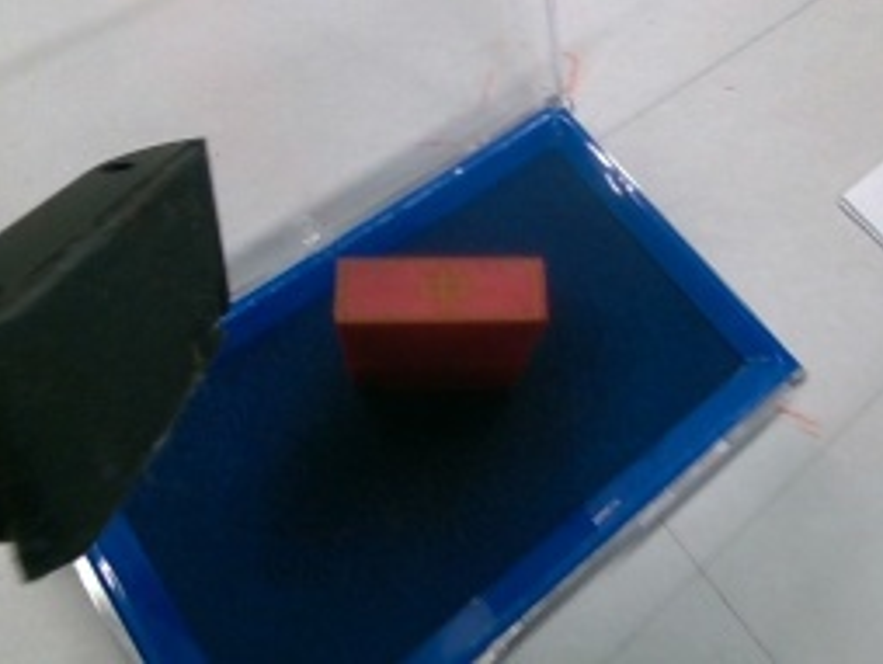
1. Does the red block at pixel [443, 318] need to move down or up in the image so that it reaches the shallow blue tray at pixel [345, 526]?
down
2. if the fingers only open to 8 centimeters, is the red block at pixel [443, 318] too wide for them? (Y/N)
N
